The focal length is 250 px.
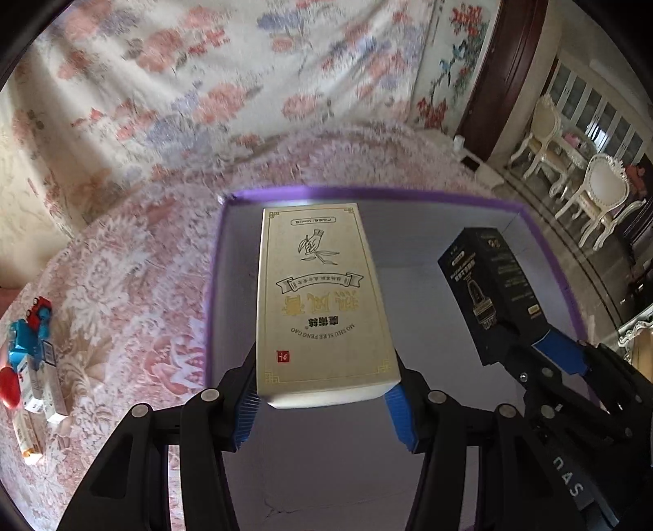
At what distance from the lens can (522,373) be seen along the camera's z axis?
0.282 feet

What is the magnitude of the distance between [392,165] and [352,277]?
1.223 feet

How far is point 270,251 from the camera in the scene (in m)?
0.113

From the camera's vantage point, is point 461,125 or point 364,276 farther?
point 461,125

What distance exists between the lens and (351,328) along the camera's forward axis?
0.092 metres

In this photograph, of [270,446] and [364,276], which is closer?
[364,276]

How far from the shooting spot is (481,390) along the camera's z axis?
8.36 inches

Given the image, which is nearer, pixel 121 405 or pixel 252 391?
pixel 252 391

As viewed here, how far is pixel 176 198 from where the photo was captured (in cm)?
32.3

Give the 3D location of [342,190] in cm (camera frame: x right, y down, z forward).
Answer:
(1.5, -6.8, 17.8)

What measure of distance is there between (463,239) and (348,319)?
9.9 cm

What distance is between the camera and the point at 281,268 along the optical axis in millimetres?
107

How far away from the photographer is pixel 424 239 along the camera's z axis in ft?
0.771

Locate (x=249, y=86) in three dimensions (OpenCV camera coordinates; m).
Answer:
(-0.176, -0.476, 0.457)

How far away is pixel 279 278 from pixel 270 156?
355 mm

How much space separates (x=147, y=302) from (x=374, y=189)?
265 millimetres

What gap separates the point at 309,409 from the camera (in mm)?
198
